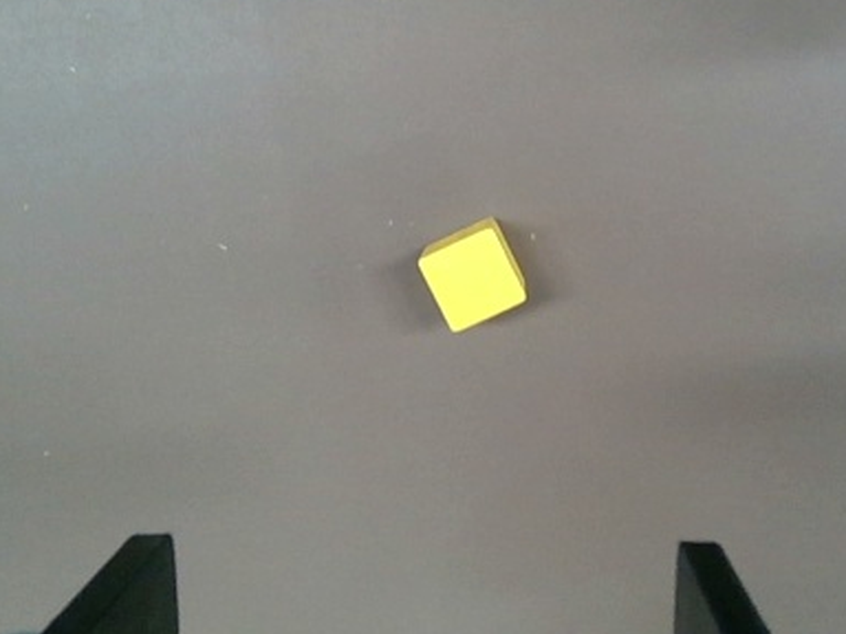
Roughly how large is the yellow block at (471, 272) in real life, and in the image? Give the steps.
True span ≈ 5.3 cm
Endpoints: (453, 233), (492, 315)
Apparent span = √((492 - 453)² + (315 - 233)²) = 91 px
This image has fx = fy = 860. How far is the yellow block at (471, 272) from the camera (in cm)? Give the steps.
Depth = focal length · true span / apparent span = 860 · 5.3 / 91 = 50.1 cm
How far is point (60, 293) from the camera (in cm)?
56.0
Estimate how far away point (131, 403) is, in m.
0.572
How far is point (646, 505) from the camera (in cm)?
57.2
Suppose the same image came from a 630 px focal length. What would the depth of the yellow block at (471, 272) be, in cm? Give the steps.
Depth = focal length · true span / apparent span = 630 · 5.3 / 91 = 36.7 cm
